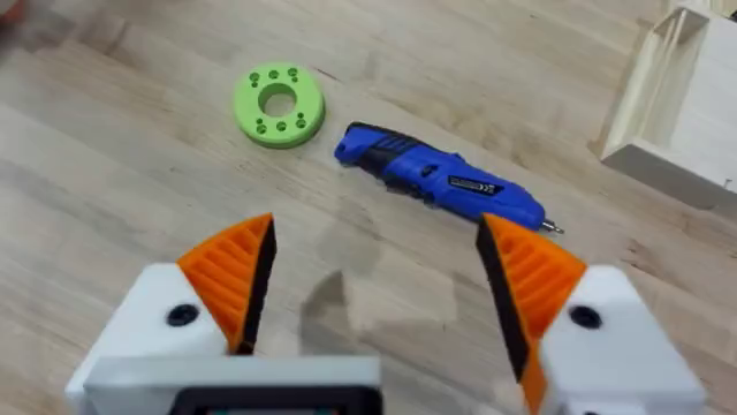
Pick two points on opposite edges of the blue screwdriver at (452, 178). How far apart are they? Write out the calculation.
Real span ≈ 5.1 cm
Edges: (442, 208), (461, 157)
Span in pixels = √((461 − 442)² + (208 − 157)²) = 54 px
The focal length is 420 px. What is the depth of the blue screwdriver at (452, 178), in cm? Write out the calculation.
Distance from the camera = focal length × real span ÷ span in pixels = 420 × 5.1 ÷ 54 = 39.7 cm
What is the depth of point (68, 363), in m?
0.37
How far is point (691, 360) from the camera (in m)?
0.40
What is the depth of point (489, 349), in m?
0.39
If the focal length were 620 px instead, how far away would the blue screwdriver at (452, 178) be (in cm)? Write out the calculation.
Distance from the camera = focal length × real span ÷ span in pixels = 620 × 5.1 ÷ 54 = 58.6 cm
